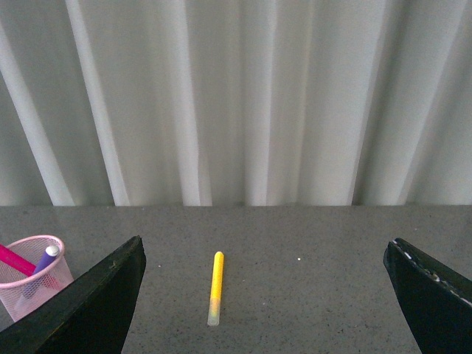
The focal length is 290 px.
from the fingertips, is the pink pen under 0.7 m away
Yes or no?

Yes

